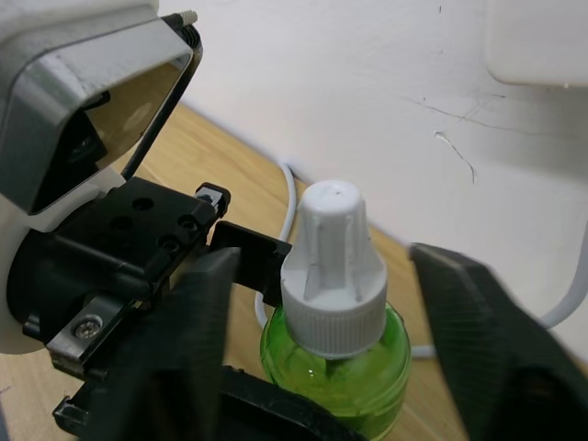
Is it the surface at 336,132 or the surface at 134,209 that's closer to the camera?
A: the surface at 336,132
B: the surface at 134,209
Answer: B
For this image, determine the depth of the surface at 254,219.
A: 0.335 metres
B: 0.143 metres
C: 0.219 metres
D: 0.093 metres
Answer: A
Of the surface at 42,390 and the surface at 290,263, which one is farther from the camera?
A: the surface at 42,390
B: the surface at 290,263
Answer: A
How far is the surface at 290,263 away from the surface at 579,216?
A: 0.091 metres
B: 0.171 metres
Answer: B
How far off is the surface at 446,43 from the surface at 42,390?
A: 0.180 metres
B: 0.330 metres
Answer: B
Depth of the surface at 579,216 from the viewer?
A: 0.282 metres
B: 0.182 metres
Answer: B
Range to the surface at 446,43?
A: 0.051 metres
B: 0.184 metres
C: 0.079 metres
D: 0.120 metres
Answer: B
